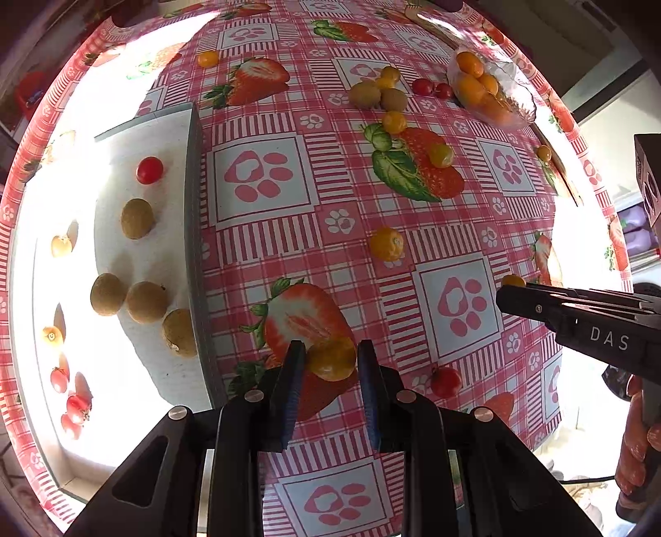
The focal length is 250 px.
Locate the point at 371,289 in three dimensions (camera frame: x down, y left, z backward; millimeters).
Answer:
(5, -25, -163)

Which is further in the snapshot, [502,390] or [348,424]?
[502,390]

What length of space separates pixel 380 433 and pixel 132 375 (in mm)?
160

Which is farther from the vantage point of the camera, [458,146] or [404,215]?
[458,146]

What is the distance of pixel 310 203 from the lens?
16.6cm

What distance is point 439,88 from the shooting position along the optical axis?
0.201m

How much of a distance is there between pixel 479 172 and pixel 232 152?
0.219 metres

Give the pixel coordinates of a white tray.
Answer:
[124, 136]

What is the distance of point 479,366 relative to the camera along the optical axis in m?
0.167

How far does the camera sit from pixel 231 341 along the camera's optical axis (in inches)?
5.65

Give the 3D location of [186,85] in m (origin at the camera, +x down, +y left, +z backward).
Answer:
(-0.197, 0.147, -0.168)

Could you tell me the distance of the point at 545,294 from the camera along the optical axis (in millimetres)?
111

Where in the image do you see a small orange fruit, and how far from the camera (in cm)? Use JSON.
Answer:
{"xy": [332, 359], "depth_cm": 11.3}

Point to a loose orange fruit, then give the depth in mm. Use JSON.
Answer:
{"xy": [386, 243], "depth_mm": 159}

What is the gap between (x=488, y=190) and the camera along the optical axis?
19.7cm

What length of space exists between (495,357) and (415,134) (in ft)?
0.668

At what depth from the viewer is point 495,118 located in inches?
7.47

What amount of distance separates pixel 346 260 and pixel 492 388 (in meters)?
0.158

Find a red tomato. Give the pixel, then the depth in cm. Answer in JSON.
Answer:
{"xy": [445, 381], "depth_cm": 14.5}

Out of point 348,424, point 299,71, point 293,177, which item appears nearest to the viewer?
point 348,424

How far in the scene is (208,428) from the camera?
0.065 m
